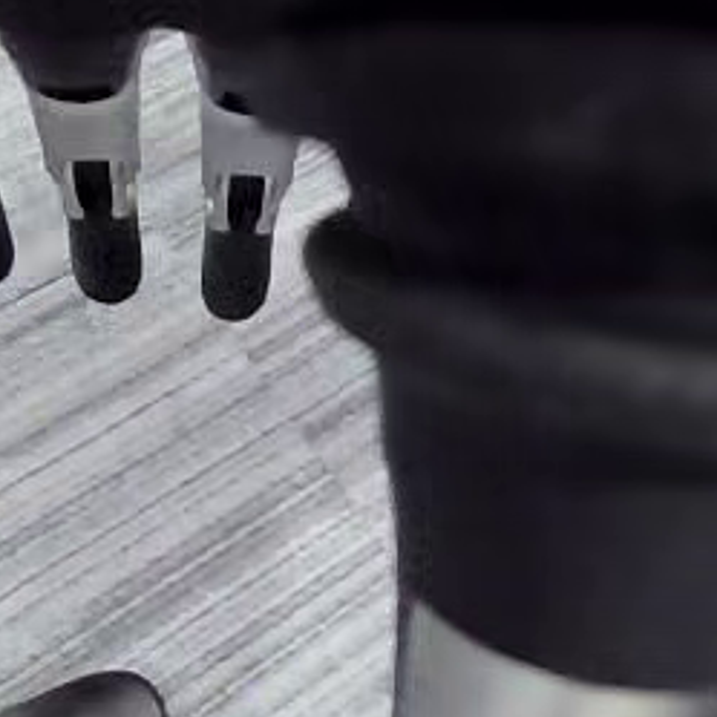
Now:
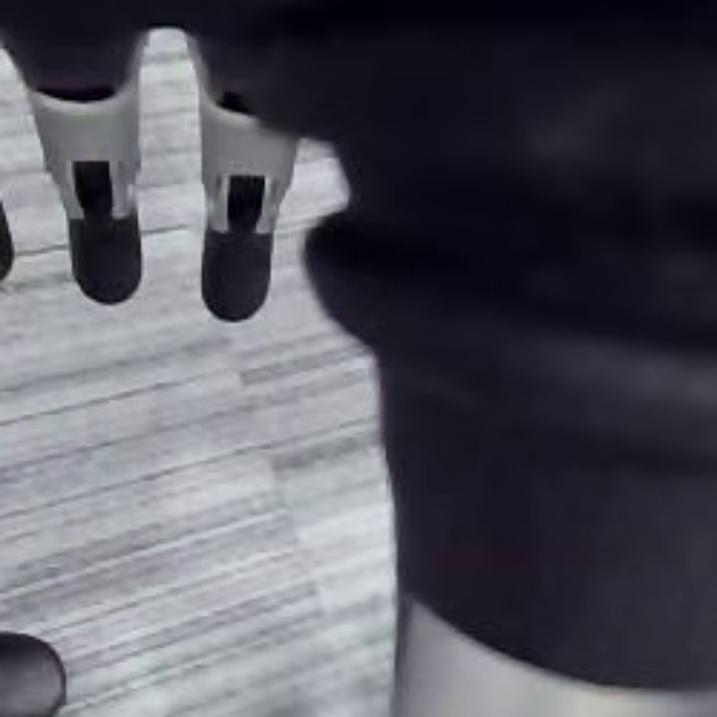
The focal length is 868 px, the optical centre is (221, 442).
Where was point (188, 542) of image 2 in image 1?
[241, 536]
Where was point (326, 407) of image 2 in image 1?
[344, 361]
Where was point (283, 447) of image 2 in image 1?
[312, 414]
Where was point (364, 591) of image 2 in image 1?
hidden
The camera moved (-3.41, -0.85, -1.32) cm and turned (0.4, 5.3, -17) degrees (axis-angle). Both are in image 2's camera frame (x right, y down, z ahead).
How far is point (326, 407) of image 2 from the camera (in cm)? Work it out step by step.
Match in image 1: (344, 361)
Lens distortion: small
With the camera's turn undone = (344, 361) rotated by (-0.4, -5.3, 17) degrees = (281, 395)
Parallax in x = 281 - 326 = -45 px
Pixels from centre = 281 - 221 = 60 px
Depth = (focal length · move right - pixels from centre · move ahead) / parallax = (868 · (-3.41) - 60 · (-1.32)) / (-45) = (-2959.88 - (-79.2)) / (-45) = -2880.68 / (-45) = 64.0 cm
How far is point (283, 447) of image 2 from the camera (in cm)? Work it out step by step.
Match in image 1: (312, 414)
Lens distortion: small
With the camera's turn undone = (312, 414) rotated by (-0.4, -5.3, 17) degrees = (236, 436)
Parallax in x = 236 - 283 = -47 px
Pixels from centre = 236 - 221 = 15 px
Depth = (focal length · move right - pixels from centre · move ahead) / parallax = (868 · (-3.41) - 15 · (-1.32)) / (-47) = (-2959.88 - (-19.8)) / (-47) = -2940.08 / (-47) = 62.6 cm
